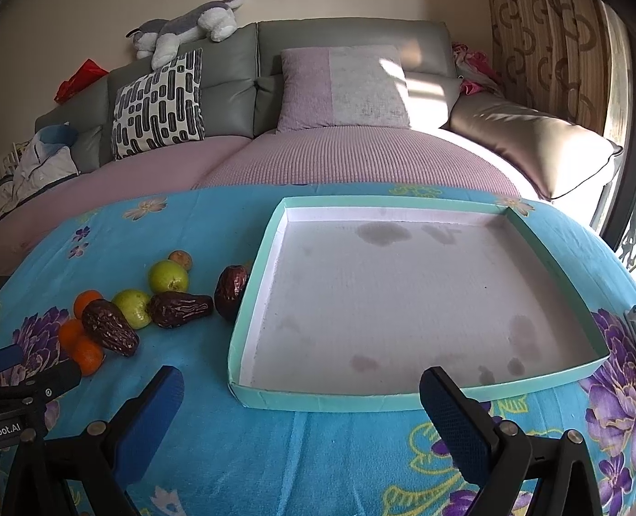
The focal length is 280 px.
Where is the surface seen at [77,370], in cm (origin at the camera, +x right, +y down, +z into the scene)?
(-16.1, 7.1, 12.4)

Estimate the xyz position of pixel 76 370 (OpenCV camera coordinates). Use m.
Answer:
(-0.162, 0.071, 0.123)

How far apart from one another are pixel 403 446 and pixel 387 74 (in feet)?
2.95

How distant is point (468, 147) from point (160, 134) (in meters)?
0.91

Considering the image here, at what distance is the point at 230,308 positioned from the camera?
0.656 ft

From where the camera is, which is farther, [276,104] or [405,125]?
[276,104]

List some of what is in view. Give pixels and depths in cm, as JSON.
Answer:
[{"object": "shallow teal-rimmed white tray", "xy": [438, 205], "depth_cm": 30.9}]

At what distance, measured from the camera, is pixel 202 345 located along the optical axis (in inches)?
7.67

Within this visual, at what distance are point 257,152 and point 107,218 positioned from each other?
1.136ft

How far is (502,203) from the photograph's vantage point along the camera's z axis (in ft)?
1.20

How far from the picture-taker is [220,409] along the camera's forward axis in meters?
0.15

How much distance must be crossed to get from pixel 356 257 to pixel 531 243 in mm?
210

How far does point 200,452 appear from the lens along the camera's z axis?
0.13 meters

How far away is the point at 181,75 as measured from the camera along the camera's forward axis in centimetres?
75.7

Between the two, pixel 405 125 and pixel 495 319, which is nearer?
pixel 495 319

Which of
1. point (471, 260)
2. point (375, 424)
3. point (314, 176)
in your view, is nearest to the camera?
point (375, 424)

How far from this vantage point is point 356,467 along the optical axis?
0.400 ft

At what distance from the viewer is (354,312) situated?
0.703ft
